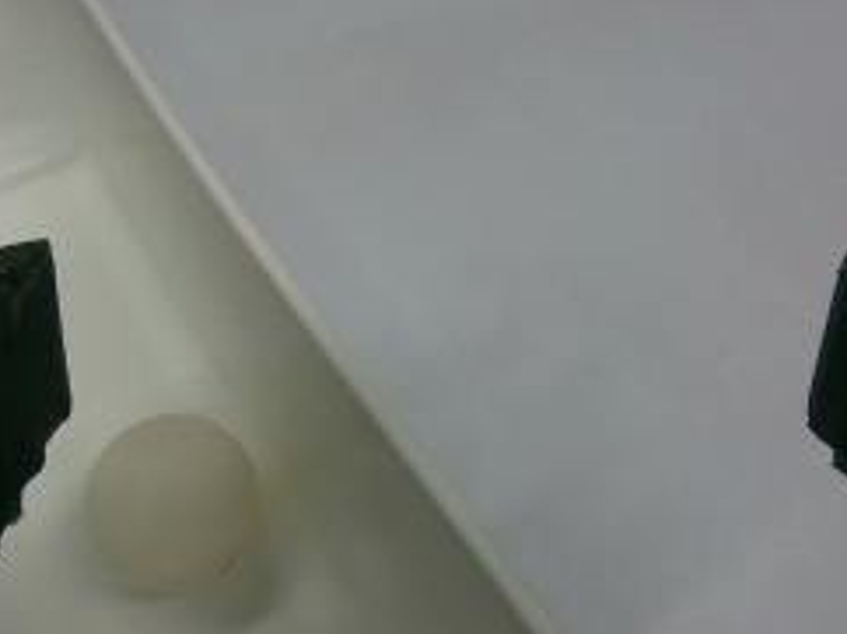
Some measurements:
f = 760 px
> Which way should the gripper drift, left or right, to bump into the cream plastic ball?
left
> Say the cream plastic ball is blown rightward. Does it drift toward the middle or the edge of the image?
the middle
